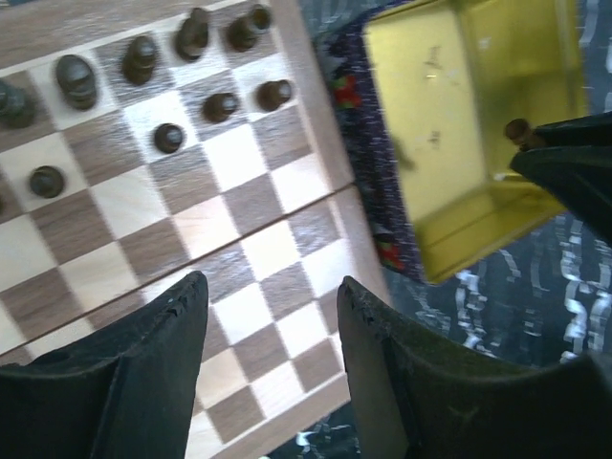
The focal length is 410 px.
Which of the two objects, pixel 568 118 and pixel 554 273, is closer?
pixel 568 118

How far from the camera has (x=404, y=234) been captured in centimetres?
26.0

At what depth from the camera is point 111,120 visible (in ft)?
0.654

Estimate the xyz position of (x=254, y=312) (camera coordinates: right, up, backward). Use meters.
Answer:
(-0.031, -0.050, -0.250)

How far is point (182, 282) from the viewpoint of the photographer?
12.9cm

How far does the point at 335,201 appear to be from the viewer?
0.858ft

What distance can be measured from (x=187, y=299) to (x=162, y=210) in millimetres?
117

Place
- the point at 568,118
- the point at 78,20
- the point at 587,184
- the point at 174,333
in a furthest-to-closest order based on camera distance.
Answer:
the point at 568,118
the point at 587,184
the point at 78,20
the point at 174,333

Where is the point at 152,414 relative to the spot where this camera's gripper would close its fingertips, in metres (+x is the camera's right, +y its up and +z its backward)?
(-0.018, -0.018, 0.068)

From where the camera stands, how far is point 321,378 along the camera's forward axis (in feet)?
0.921

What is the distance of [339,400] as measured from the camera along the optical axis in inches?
11.46

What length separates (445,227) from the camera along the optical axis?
0.328 meters

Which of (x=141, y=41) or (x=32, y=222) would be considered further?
(x=32, y=222)

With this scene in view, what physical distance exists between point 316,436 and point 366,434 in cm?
24.6

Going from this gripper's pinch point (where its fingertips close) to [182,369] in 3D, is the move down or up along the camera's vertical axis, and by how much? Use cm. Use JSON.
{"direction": "down", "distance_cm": 1.7}

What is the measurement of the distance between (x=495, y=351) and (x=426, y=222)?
159mm

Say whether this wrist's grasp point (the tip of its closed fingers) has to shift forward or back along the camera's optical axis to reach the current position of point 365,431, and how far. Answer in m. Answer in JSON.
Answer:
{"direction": "back", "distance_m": 0.048}

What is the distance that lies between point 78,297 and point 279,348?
0.122m

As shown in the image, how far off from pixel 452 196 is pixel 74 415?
0.320 m

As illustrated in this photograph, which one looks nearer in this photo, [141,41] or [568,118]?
[141,41]

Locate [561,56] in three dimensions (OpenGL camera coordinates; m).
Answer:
(0.181, 0.123, -0.305)

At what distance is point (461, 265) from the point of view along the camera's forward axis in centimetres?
28.3

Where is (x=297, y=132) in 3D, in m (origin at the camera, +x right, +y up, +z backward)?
(-0.005, 0.057, -0.243)

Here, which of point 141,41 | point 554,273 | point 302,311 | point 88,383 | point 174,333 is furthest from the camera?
point 554,273

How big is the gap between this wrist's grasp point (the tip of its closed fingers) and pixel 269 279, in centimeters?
10.3

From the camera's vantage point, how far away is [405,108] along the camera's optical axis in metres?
0.298

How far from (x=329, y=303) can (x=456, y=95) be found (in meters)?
0.182
